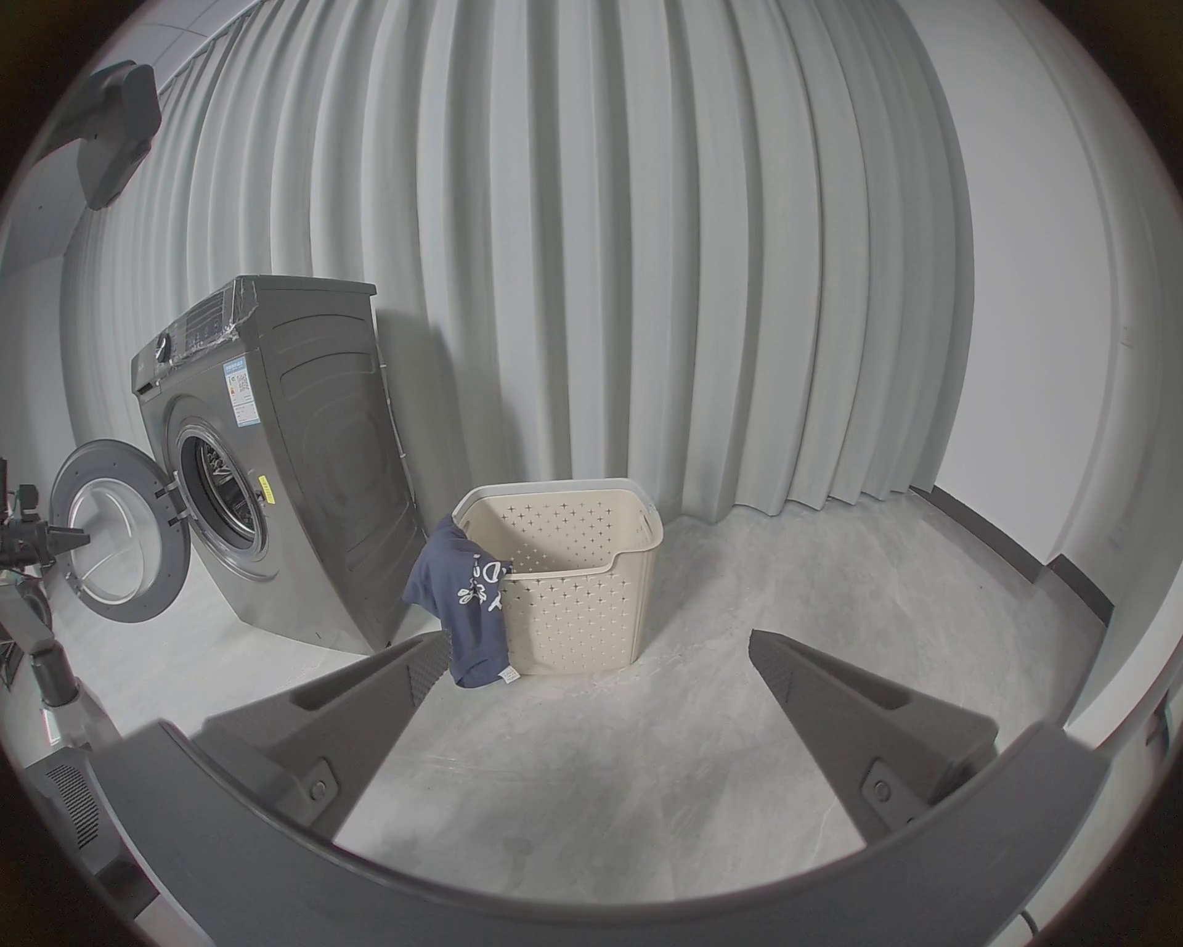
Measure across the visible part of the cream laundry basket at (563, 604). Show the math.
Real size: about 42.1 cm
Edge pixels: (555, 481), (568, 673)
Size in the image = sqrt((568 - 555)^2 + (673 - 481)^2) = 192 px
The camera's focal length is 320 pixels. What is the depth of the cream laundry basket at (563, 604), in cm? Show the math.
Distance from the camera = focal length * real size / size in the image = 320 * 42.1 / 192 = 70.2 cm
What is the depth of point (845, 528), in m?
1.048
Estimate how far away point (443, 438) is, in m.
1.009
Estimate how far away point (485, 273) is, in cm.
81.6
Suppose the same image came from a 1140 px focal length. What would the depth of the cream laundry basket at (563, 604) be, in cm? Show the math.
Distance from the camera = focal length * real size / size in the image = 1140 * 42.1 / 192 = 250.0 cm
